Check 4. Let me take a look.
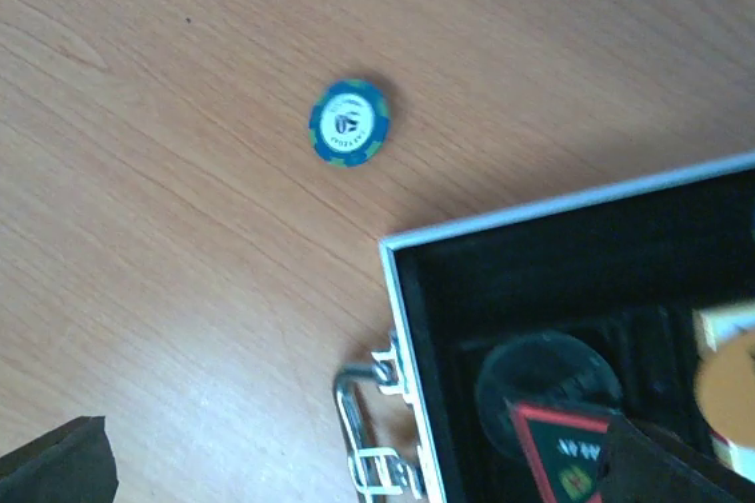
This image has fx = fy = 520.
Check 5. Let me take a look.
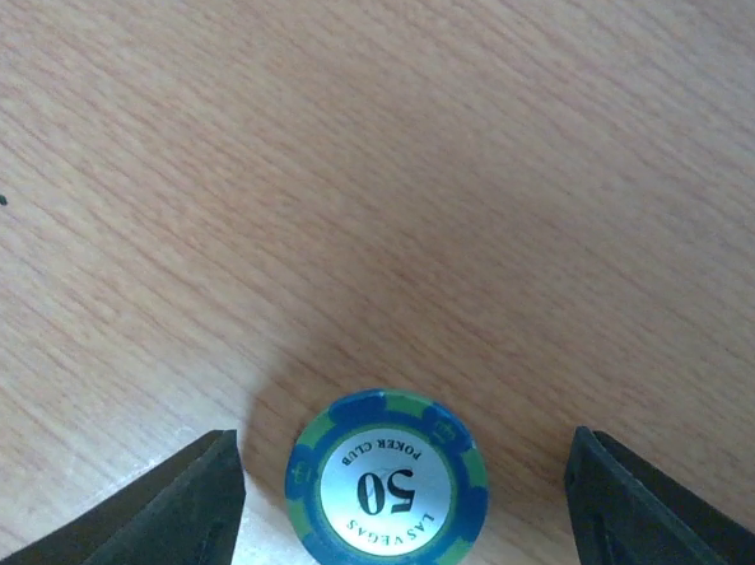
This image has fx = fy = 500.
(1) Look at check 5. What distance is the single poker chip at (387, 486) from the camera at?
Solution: ~96 mm
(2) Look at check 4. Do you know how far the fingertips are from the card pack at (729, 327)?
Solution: ~182 mm
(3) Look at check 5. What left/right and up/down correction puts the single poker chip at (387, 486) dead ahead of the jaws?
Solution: Left by 3 mm, down by 5 mm
